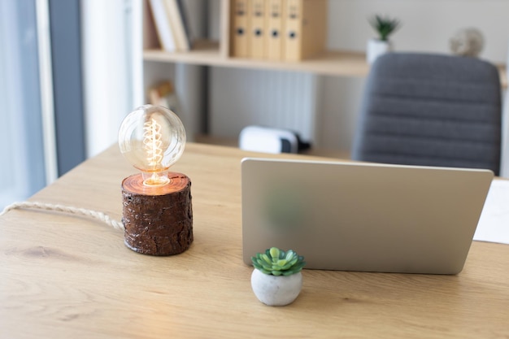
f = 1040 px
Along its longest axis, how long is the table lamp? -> Around 22 cm, longest side.
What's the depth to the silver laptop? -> 141 cm, roughly.
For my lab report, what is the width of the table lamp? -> I'd say 10 cm.
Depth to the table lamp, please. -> The depth is 151 cm.
